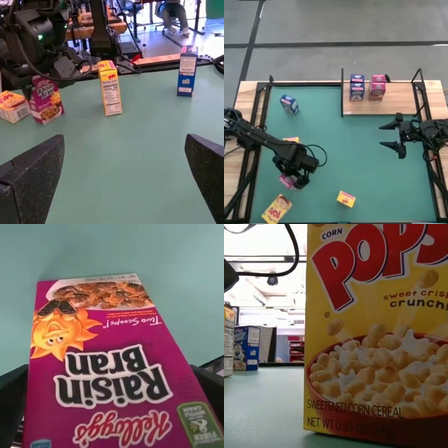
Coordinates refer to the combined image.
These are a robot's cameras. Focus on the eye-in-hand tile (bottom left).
> Give me the fingertip distance to the magenta box @ (114, 379).
I'd put it at 3.0 centimeters.
